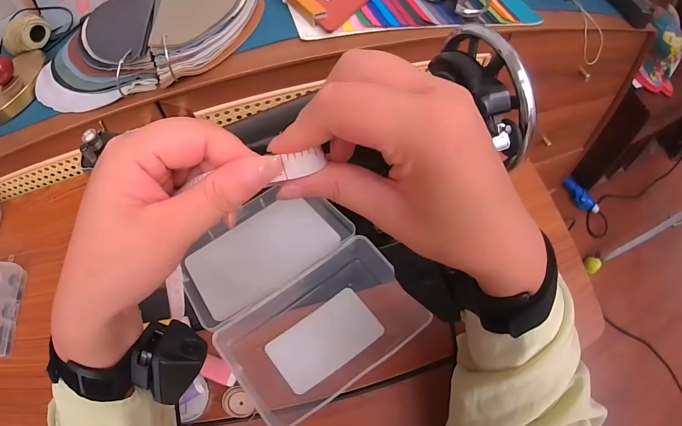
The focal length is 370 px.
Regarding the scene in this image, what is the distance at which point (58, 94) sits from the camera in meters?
0.36

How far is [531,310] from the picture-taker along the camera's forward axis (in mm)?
177

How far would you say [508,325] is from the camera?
0.581 feet

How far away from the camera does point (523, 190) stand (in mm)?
432

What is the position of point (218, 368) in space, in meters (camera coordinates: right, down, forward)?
(-0.115, 0.157, 0.328)

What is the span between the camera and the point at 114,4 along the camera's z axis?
0.39 m

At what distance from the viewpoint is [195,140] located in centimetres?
15.3

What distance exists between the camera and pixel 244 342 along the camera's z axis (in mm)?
341

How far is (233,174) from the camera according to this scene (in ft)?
0.52

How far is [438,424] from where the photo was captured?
311 millimetres
